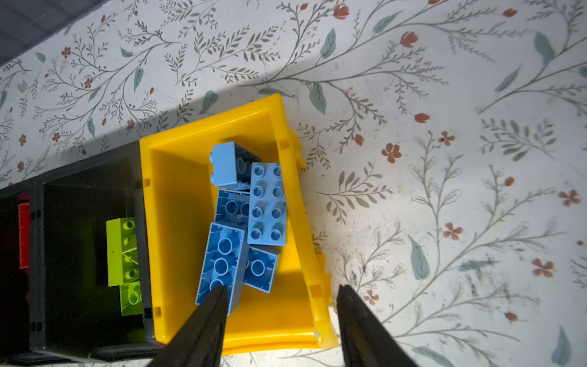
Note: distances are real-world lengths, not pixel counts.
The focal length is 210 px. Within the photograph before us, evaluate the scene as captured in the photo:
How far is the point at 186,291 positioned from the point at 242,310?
0.060 metres

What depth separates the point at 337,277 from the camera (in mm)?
194

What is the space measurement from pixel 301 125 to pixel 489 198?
176mm

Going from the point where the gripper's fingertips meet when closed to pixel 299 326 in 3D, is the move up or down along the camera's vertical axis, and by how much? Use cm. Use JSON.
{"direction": "down", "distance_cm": 5.5}

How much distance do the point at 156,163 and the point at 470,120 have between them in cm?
27.1

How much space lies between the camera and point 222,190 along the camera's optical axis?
8.06 inches

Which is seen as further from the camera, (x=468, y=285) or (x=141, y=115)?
(x=141, y=115)

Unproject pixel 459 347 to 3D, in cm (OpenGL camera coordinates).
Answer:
(14.2, -12.7, -16.7)

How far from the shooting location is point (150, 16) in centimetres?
28.8

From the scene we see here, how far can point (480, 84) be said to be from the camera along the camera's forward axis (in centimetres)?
18.4

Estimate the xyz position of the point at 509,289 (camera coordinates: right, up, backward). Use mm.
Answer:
(179, -81, -163)

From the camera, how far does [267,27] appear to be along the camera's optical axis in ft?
0.797

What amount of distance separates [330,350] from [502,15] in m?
0.325

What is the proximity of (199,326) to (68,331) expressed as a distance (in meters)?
0.219

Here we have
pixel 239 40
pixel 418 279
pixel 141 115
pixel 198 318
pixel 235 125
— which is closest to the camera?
pixel 198 318

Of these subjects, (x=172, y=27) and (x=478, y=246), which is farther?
(x=172, y=27)

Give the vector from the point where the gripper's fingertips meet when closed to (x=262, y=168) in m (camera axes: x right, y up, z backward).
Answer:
(-0.019, 0.060, -0.077)

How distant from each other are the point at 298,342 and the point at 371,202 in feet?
0.414

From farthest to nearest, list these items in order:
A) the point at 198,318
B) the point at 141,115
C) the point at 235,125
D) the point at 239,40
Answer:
1. the point at 141,115
2. the point at 239,40
3. the point at 235,125
4. the point at 198,318

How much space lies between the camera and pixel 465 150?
18.1 centimetres

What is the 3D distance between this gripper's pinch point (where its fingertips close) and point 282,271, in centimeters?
11.4

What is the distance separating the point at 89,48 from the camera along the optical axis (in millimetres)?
310

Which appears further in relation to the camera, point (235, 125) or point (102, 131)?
point (102, 131)

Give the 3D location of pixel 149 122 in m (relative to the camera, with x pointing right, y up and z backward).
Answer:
(-0.176, 0.070, -0.268)

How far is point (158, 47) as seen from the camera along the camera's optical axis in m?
0.278

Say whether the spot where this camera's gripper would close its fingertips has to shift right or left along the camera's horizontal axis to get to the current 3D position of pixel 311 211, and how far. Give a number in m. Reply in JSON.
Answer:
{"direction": "right", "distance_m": 0.027}

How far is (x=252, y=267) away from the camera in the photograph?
187 millimetres
